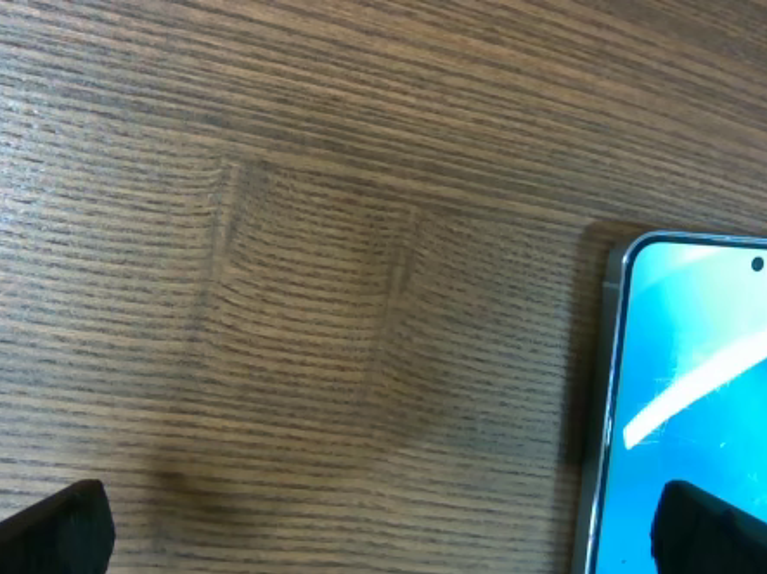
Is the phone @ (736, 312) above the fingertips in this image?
yes
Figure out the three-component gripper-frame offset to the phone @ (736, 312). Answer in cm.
right by 8.3, up by 1.5, forward by 4.8
